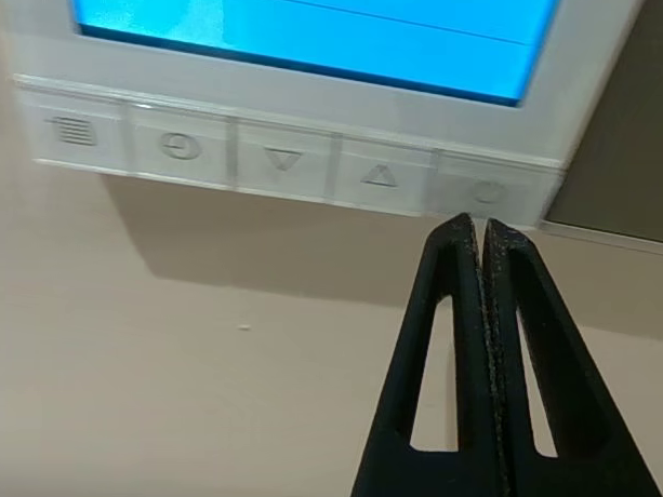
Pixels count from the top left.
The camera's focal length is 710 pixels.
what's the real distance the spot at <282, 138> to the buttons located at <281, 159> 4mm
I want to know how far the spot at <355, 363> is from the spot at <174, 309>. 46mm
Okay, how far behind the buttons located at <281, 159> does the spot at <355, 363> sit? 65mm
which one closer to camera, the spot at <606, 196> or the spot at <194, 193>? the spot at <606, 196>
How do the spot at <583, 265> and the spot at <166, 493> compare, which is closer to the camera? the spot at <583, 265>
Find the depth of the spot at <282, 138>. 111mm
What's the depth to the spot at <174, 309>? 169mm
